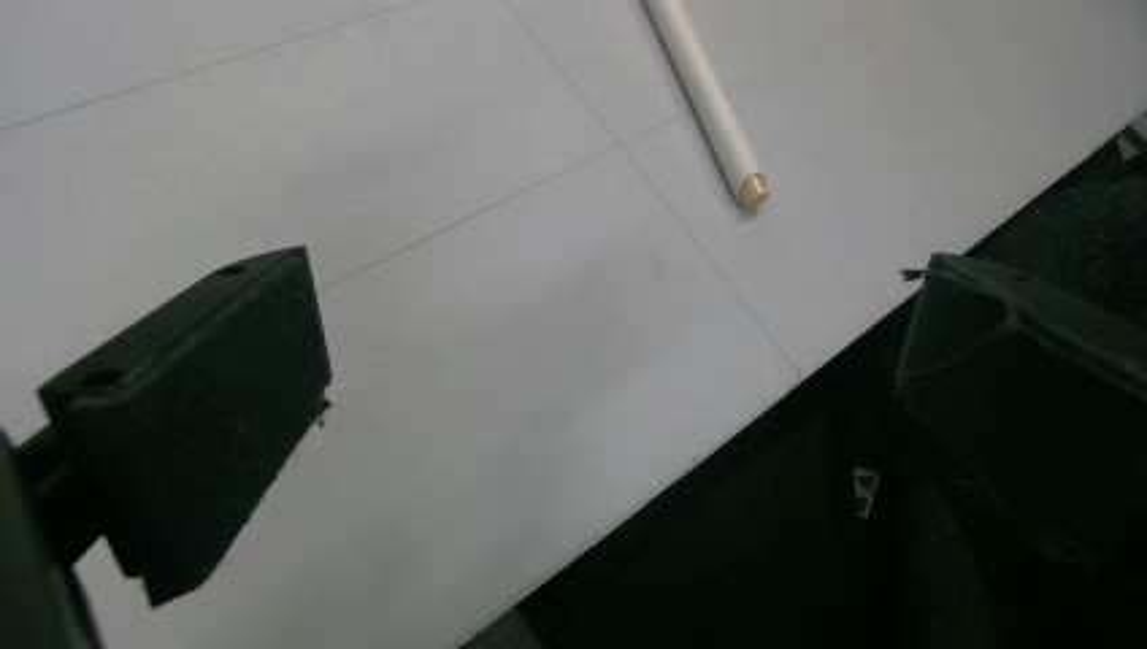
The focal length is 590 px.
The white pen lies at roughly 212 mm from the camera.
